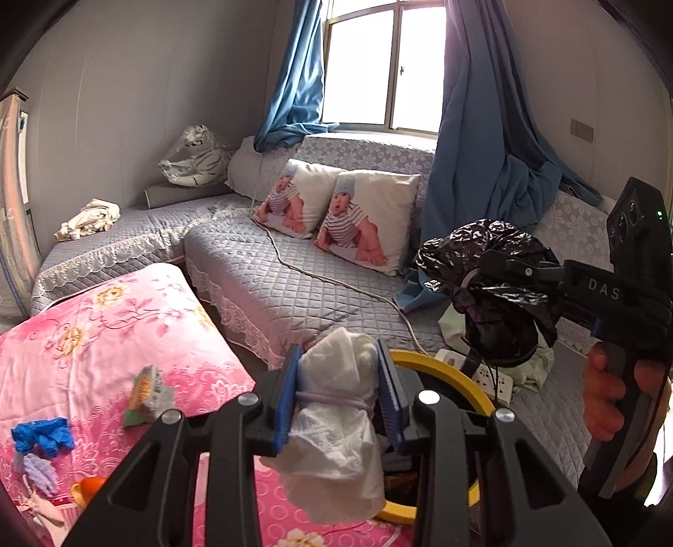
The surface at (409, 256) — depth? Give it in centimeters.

92.8 centimeters or so.

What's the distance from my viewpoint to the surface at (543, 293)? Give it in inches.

Roughly 4.8 inches from the viewpoint.

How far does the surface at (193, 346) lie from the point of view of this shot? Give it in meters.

Looks like 0.327 meters.

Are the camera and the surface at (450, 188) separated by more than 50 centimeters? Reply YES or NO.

YES

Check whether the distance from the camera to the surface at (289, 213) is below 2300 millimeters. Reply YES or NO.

YES

